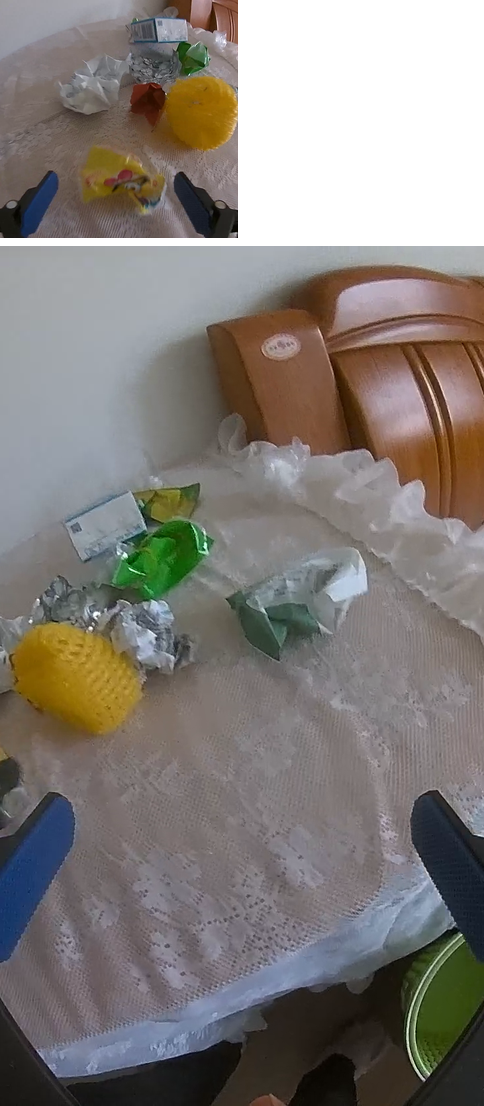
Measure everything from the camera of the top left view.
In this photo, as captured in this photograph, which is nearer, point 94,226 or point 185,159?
point 94,226

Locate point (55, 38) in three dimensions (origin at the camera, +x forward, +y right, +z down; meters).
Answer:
(0.308, -0.154, -0.203)

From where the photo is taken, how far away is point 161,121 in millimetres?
170

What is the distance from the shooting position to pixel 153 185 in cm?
10.1

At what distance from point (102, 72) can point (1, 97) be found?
180 millimetres

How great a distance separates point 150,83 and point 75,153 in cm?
10.5

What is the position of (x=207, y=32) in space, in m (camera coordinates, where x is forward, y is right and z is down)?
(0.267, 0.211, -0.214)

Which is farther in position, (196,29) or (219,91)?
(196,29)

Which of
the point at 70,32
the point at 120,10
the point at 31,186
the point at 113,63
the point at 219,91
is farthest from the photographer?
the point at 120,10

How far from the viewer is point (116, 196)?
125mm

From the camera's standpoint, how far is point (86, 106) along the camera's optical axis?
144 mm

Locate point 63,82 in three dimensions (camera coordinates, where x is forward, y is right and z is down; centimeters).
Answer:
(20.6, -8.0, -5.4)

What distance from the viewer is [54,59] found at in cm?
24.7

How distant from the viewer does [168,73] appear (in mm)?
209

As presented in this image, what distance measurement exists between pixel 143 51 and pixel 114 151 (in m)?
0.215

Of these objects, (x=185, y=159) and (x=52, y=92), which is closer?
(x=185, y=159)

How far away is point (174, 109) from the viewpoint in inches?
4.78

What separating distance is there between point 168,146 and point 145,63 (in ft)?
0.446

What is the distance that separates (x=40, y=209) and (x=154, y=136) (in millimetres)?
131

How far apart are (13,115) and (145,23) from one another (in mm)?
236

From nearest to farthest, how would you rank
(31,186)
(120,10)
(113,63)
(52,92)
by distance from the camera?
(31,186) → (113,63) → (52,92) → (120,10)

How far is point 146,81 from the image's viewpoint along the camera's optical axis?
0.657ft

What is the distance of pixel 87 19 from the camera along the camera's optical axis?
349 millimetres
